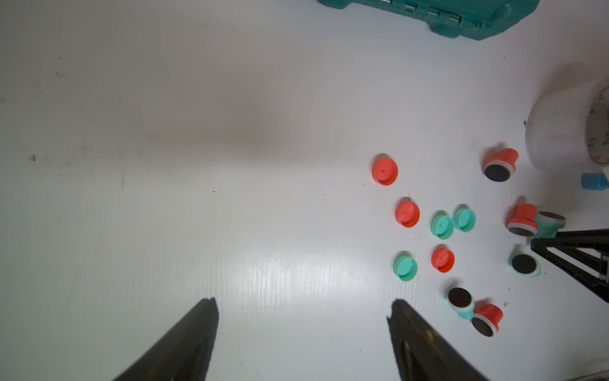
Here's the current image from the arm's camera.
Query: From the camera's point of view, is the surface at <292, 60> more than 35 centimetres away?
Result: No.
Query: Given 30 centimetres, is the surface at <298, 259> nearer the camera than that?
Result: Yes.
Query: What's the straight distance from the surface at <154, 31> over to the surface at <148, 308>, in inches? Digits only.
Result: 8.5
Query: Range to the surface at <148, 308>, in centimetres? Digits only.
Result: 18.8
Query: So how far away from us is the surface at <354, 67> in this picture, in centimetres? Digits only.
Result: 20.8
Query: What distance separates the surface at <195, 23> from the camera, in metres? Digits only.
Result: 0.174
